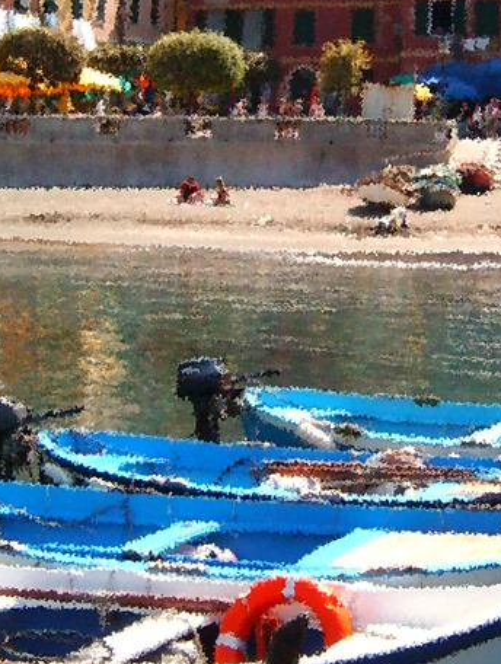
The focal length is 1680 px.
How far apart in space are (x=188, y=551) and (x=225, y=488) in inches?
51.8

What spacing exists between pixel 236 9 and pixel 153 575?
59.1m

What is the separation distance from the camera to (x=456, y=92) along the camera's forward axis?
61282 mm

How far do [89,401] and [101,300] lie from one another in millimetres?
10986

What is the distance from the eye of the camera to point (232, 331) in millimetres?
30596

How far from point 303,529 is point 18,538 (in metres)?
2.25

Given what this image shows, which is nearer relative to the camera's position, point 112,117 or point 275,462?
point 275,462

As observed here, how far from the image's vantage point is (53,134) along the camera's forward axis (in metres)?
51.9

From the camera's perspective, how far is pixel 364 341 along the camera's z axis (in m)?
29.8

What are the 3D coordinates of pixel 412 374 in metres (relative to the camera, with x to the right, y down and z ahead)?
(2.54, 0.67, 26.25)

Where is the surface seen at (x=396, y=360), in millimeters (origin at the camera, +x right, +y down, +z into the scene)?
(2423, 469, 27751)

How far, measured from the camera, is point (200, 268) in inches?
1590

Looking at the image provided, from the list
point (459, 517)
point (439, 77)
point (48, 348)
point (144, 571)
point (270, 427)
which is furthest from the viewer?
point (439, 77)

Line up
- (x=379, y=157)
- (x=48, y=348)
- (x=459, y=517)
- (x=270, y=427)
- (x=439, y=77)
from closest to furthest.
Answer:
(x=459, y=517) → (x=270, y=427) → (x=48, y=348) → (x=379, y=157) → (x=439, y=77)

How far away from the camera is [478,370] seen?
2667 centimetres

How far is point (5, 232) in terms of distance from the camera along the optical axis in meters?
46.4

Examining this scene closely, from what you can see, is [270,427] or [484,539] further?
[270,427]

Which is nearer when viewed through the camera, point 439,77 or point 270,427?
point 270,427

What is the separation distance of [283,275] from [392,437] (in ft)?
73.7

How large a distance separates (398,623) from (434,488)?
410cm

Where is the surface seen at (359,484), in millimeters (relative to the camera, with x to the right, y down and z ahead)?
(940, 1313, 14575)

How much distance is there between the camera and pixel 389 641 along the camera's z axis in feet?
30.8

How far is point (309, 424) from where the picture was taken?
55.5 ft
